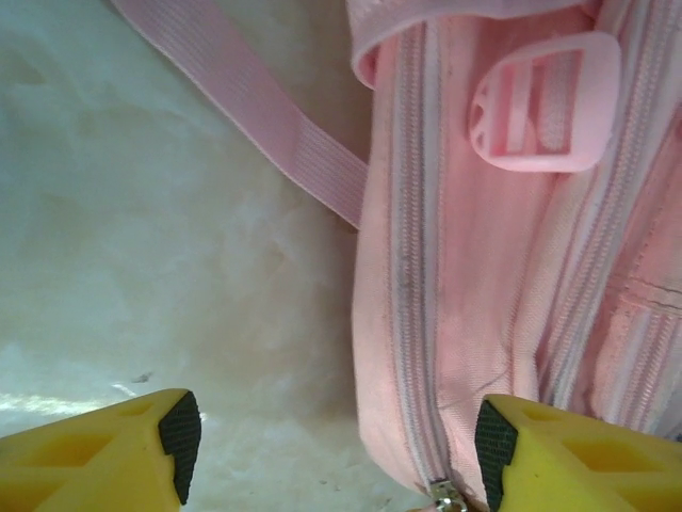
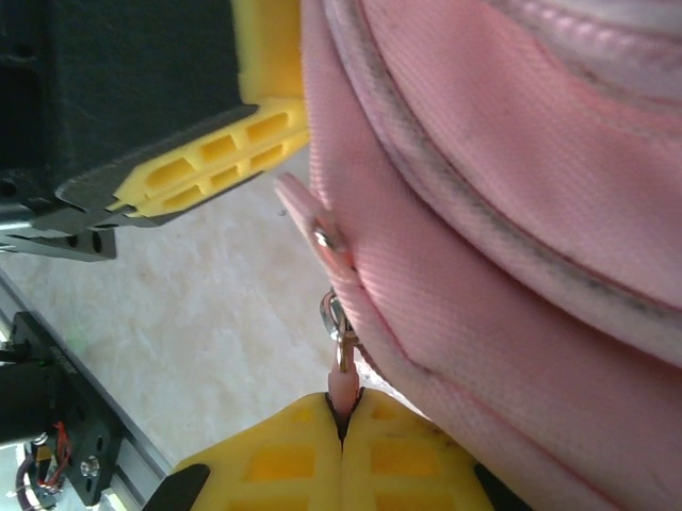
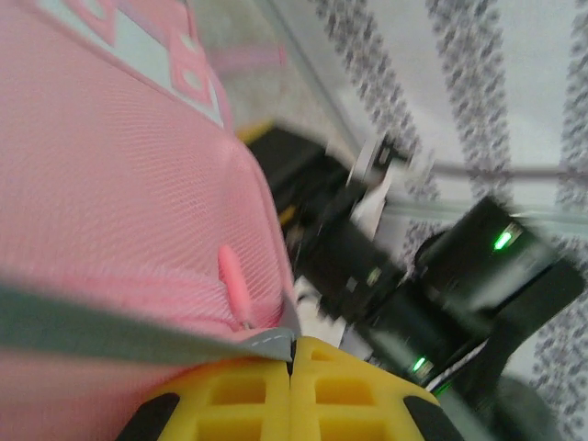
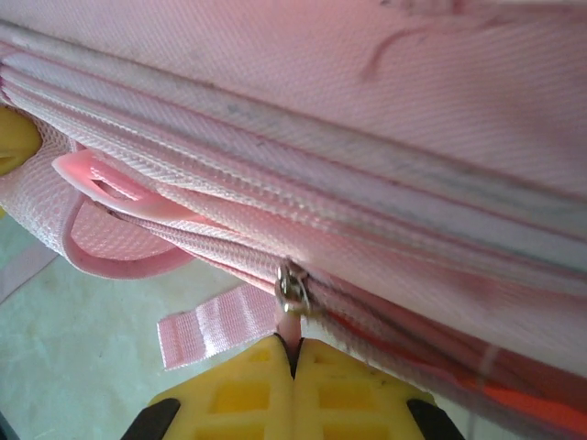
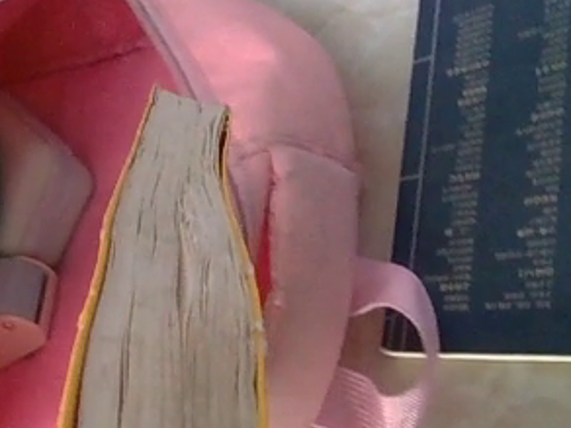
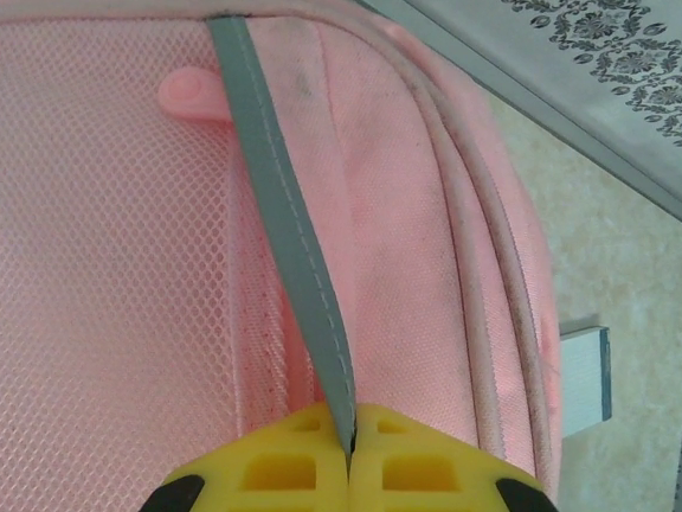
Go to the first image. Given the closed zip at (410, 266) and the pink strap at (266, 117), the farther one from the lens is the pink strap.
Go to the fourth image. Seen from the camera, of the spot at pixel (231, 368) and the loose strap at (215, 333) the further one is the loose strap at (215, 333).
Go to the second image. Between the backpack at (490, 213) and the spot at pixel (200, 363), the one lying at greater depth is the spot at pixel (200, 363).
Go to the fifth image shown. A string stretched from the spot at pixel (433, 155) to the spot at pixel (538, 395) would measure 98 millimeters.
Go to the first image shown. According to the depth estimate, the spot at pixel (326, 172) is 189 millimeters from the camera.
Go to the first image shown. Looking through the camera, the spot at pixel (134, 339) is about 155 millimeters away.
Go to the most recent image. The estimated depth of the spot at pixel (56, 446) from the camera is 89 millimeters.
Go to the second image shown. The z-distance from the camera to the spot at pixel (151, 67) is 71 millimeters.
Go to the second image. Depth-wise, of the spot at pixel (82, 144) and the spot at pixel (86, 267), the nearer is the spot at pixel (82, 144).
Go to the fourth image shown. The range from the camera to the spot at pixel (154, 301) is 203 millimeters.
